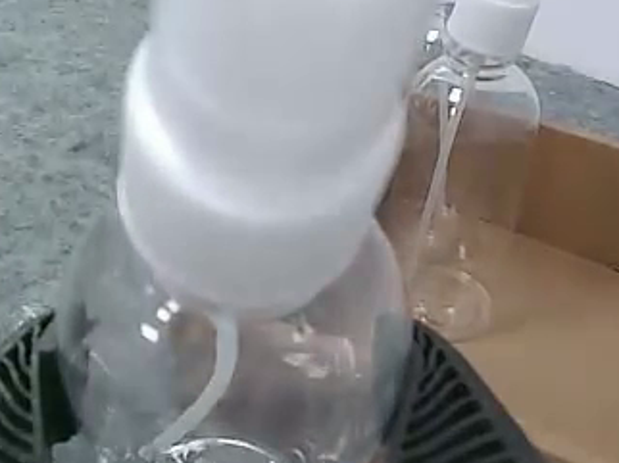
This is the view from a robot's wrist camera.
Looking through the camera, the point at (x=473, y=43) is about thirty-two centimetres away.
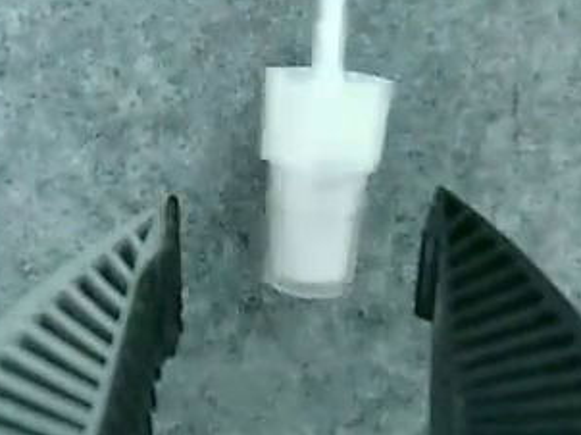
Looking through the camera, the point at (x=549, y=230) is about nineteen centimetres away.
